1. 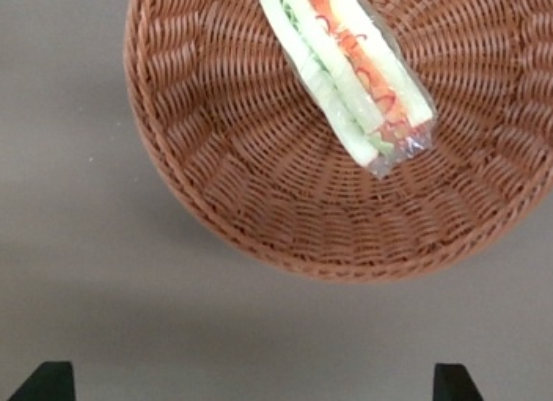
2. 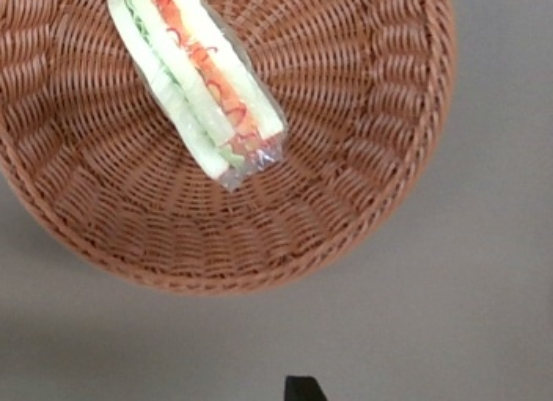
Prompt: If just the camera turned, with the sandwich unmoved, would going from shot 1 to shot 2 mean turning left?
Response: no

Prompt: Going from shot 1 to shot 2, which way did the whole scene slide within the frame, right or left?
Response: left

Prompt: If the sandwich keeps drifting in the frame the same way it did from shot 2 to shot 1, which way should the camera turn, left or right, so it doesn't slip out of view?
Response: right

